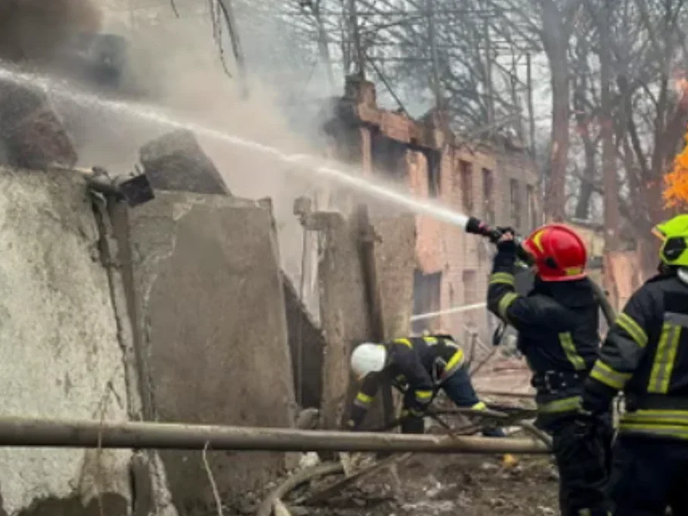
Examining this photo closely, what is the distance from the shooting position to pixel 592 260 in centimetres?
2580

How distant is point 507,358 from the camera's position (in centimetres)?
1678

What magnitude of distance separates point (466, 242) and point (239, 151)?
34.7 feet

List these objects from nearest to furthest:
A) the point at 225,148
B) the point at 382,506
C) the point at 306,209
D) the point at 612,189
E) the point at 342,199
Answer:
the point at 382,506, the point at 306,209, the point at 225,148, the point at 342,199, the point at 612,189

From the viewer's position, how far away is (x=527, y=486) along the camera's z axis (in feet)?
21.2

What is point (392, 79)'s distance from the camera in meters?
30.4

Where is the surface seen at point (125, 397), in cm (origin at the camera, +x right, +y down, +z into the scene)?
(-121, 77, 504)

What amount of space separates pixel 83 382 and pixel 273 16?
25125 millimetres

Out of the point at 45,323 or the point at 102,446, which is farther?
the point at 45,323

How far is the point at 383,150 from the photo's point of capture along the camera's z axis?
63.2 feet

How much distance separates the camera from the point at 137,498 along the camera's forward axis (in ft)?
16.2

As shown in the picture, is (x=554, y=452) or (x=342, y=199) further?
(x=342, y=199)

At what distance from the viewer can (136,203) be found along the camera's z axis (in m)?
5.10

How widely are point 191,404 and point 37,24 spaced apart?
15.2 ft

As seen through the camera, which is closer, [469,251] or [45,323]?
[45,323]

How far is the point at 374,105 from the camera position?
17917 millimetres

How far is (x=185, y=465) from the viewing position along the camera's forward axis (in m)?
5.35

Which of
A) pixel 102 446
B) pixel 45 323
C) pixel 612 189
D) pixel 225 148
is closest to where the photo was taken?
pixel 102 446

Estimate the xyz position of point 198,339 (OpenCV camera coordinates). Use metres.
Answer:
(-0.91, 0.50, 5.65)

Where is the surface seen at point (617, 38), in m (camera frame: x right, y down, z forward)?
(7.69, -6.18, 25.44)

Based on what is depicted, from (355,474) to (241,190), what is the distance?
8.22 meters

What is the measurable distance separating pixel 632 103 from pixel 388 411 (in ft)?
70.0

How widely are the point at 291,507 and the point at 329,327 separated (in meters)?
1.93
